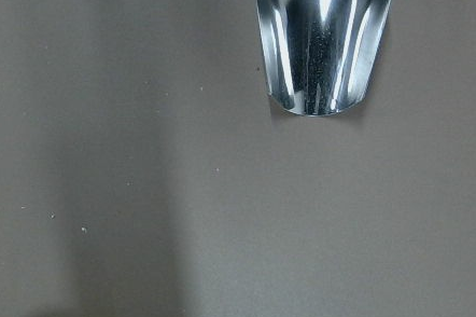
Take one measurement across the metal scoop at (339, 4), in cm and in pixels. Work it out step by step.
Real size: about 9.2 cm
Opposite edges: (257, 4), (388, 4)
Size in pixels = 388 - 257 = 131 px
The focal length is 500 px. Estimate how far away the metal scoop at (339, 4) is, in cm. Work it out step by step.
Distance from the camera = focal length * real size / size in pixels = 500 * 9.2 / 131 = 35.1 cm
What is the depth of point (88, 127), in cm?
38.7
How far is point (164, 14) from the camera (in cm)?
38.2
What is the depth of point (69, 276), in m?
0.39
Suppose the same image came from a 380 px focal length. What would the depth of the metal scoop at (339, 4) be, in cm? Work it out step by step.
Distance from the camera = focal length * real size / size in pixels = 380 * 9.2 / 131 = 26.7 cm
